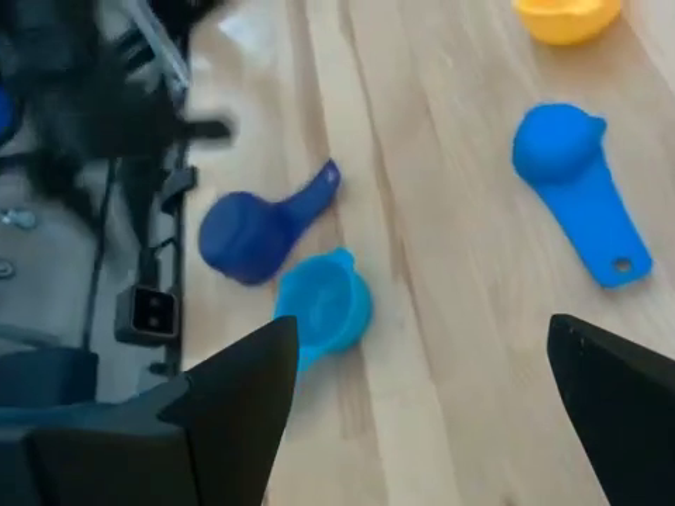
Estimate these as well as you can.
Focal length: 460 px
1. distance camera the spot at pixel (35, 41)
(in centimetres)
26.6 centimetres
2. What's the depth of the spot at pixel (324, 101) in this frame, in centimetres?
42.3 centimetres
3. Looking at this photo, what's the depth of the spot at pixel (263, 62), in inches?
19.8 inches
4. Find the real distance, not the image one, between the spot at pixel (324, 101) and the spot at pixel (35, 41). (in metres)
0.221 metres
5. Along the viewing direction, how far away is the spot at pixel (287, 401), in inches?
3.8 inches
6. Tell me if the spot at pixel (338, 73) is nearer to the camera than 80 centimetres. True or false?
True
